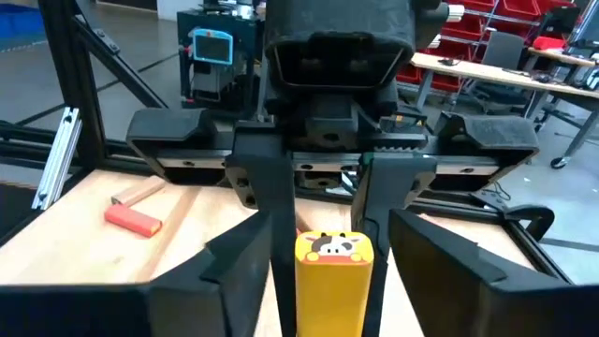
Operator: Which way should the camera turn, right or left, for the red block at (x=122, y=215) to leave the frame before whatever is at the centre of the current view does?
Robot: right
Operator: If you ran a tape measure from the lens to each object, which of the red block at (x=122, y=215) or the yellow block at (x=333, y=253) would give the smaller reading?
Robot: the yellow block
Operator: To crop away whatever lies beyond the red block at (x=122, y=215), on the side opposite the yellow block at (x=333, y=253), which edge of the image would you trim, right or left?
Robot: left
